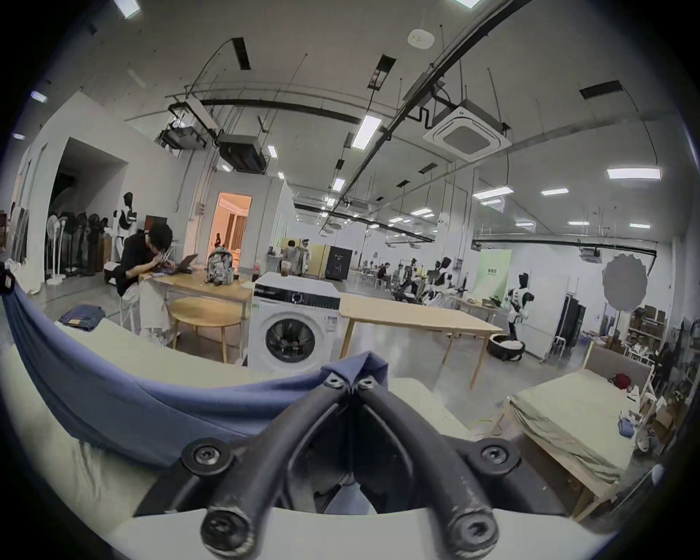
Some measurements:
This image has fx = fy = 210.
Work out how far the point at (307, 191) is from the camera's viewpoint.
8.64 m
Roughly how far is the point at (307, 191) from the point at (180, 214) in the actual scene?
5.59 m
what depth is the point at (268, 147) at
6.74 m
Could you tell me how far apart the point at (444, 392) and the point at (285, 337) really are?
1.73 m
